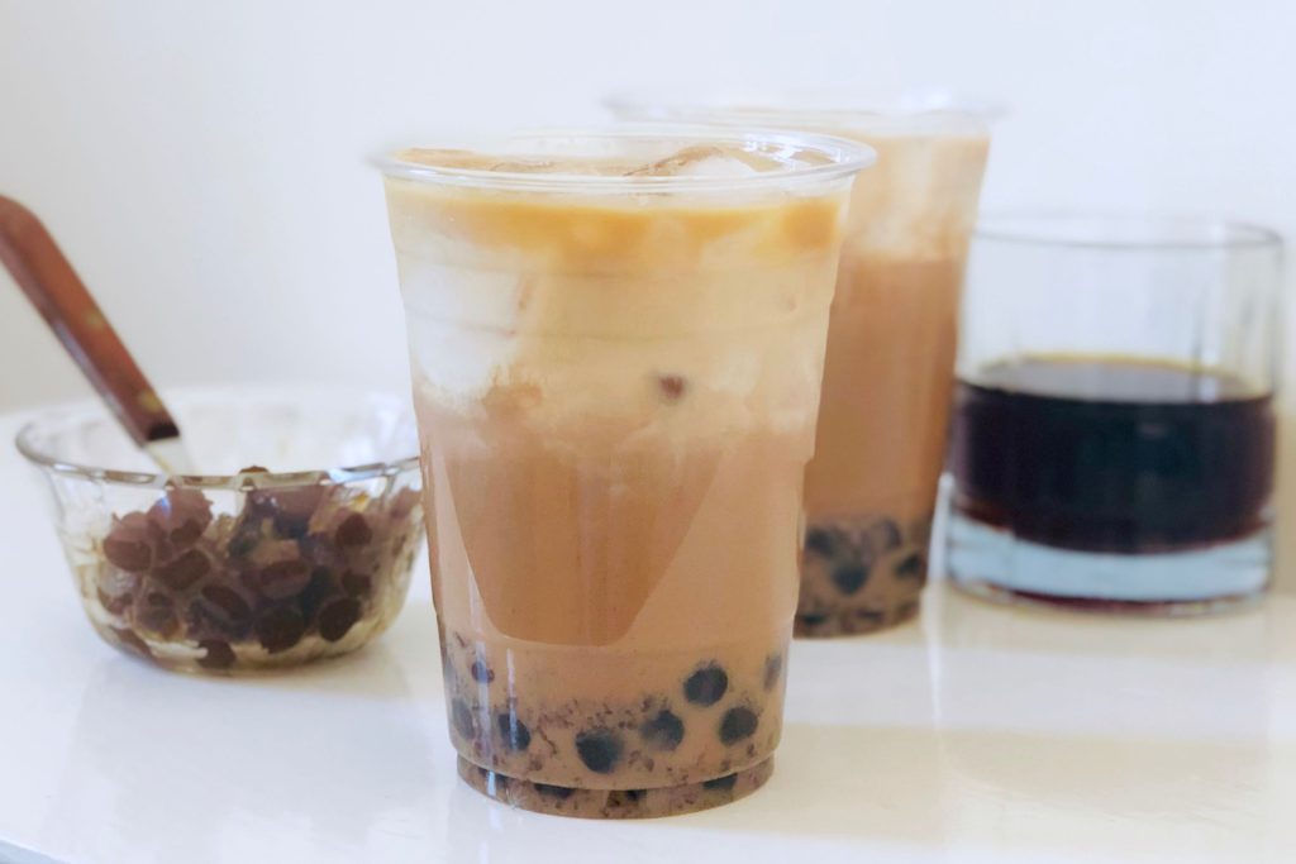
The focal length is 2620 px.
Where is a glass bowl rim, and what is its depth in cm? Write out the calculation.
Location: (205, 482)
Endpoints: (14, 443), (415, 454)
Size in the image = √((415 - 14)² + (454 - 443)²) = 401 px
True size ≈ 9.2 cm
Distance = focal length × true size / size in the image = 2620 × 9.2 / 401 = 60.1 cm
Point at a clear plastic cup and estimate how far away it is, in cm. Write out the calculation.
Location: (619, 444)
Endpoints: (609, 812), (625, 133)
Size in the image = √((625 - 609)² + (812 - 133)²) = 679 px
True size ≈ 13.4 cm
Distance = focal length × true size / size in the image = 2620 × 13.4 / 679 = 51.7 cm
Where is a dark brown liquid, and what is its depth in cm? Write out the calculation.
Location: (1114, 453)
Endpoints: (956, 443), (1272, 464)
Size in the image = √((1272 - 956)² + (464 - 443)²) = 317 px
True size ≈ 8.0 cm
Distance = focal length × true size / size in the image = 2620 × 8.0 / 317 = 66.1 cm
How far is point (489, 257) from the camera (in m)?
0.506
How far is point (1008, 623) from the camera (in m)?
0.656
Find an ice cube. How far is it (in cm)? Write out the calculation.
Location: (706, 163)
Endpoints: (627, 172), (776, 161)
Size in the image = √((776 - 627)² + (172 - 161)²) = 149 px
True size ≈ 3.0 cm
Distance = focal length × true size / size in the image = 2620 × 3.0 / 149 = 52.8 cm
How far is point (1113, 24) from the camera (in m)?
0.702
